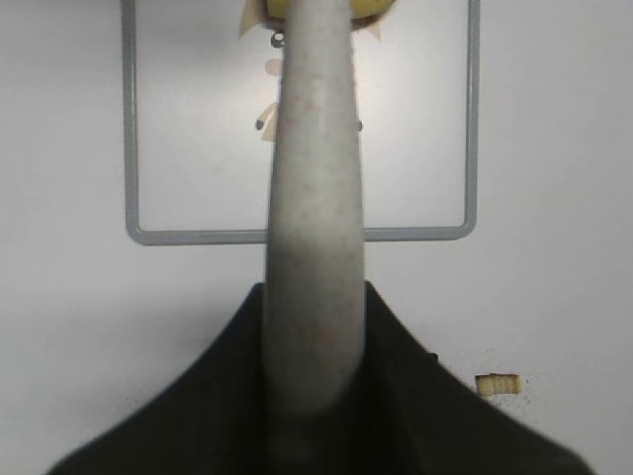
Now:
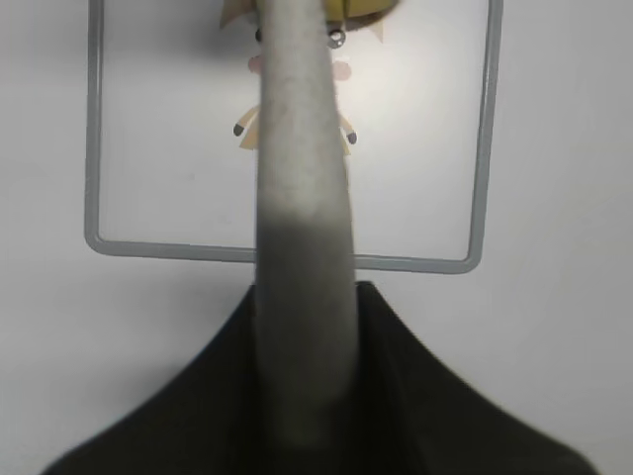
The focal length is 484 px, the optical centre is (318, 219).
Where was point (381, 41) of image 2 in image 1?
[379, 41]
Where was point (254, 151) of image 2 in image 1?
[273, 143]
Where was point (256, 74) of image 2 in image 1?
[273, 76]
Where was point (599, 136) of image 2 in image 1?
[568, 114]
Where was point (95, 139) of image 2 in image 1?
[131, 140]
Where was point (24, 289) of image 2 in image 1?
[70, 280]
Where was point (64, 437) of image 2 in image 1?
[114, 415]
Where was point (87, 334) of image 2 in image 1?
[131, 318]
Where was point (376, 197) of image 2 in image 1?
[382, 178]
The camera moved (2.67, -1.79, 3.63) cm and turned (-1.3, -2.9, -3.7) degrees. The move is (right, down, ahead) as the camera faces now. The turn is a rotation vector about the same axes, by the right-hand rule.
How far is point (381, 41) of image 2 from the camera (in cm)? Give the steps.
Match in image 1: (379, 41)
Lens distortion: small
Without the rotation = (379, 41) rotated by (1.3, 2.9, 3.7) degrees = (417, 32)
Parallax in x = 417 - 381 = 36 px
Pixels from centre = 417 - 318 = 99 px
Depth = (focal length * move right - pixels from centre * move ahead) / parallax = (484 * 2.67 - 99 * 3.63) / 36 = (1292.28 - 359.37) / 36 = 932.91 / 36 = 25.9 cm
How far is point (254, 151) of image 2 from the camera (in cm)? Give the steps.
Match in image 1: (273, 143)
Lens distortion: small
Without the rotation = (273, 143) rotated by (1.3, 2.9, 3.7) degrees = (303, 130)
Parallax in x = 303 - 254 = 49 px
Pixels from centre = 303 - 318 = -15 px
Depth = (focal length * move right - pixels from centre * move ahead) / parallax = (484 * 2.67 - (-15) * 3.63) / 49 = (1292.28 - (-54.45)) / 49 = 1346.73 / 49 = 27.5 cm
